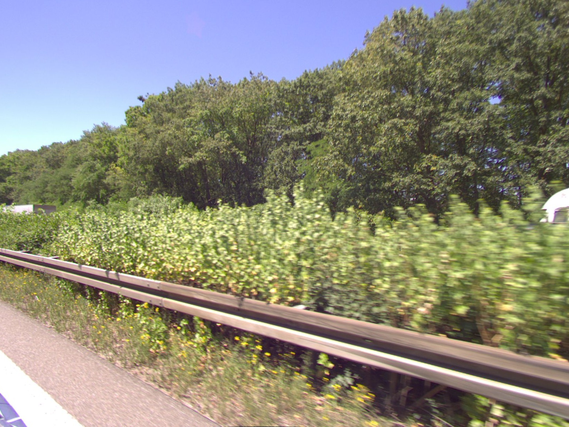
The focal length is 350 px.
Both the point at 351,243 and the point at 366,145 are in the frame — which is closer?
the point at 351,243

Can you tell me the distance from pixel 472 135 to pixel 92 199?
5839 centimetres

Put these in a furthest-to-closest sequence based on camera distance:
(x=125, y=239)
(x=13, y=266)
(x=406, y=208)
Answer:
(x=406, y=208) → (x=13, y=266) → (x=125, y=239)

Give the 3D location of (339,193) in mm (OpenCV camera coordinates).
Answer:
(5230, -1861, 34598)

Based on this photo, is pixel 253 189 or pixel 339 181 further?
pixel 253 189

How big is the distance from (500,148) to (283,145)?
23120 mm

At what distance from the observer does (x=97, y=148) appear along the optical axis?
76.6m

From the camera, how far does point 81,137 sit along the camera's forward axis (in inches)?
3024

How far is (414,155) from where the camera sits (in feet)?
96.1

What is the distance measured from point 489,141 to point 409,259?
2636 centimetres

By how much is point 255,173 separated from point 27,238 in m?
40.1

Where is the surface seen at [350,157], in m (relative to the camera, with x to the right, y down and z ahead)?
(6.63, -5.55, 36.43)

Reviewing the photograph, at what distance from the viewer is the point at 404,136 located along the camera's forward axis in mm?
25582

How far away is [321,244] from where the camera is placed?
3.35 m

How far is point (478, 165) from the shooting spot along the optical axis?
77.2 feet

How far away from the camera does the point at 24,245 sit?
828 centimetres

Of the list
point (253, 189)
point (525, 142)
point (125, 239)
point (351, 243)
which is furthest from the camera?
point (253, 189)

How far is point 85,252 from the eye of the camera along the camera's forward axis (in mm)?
8716

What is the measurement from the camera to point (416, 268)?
236 centimetres

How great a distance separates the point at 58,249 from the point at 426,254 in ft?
24.3

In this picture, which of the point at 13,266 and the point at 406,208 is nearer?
the point at 13,266

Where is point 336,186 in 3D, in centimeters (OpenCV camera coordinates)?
(493, -244, 3416)

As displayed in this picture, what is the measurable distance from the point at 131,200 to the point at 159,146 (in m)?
16.2
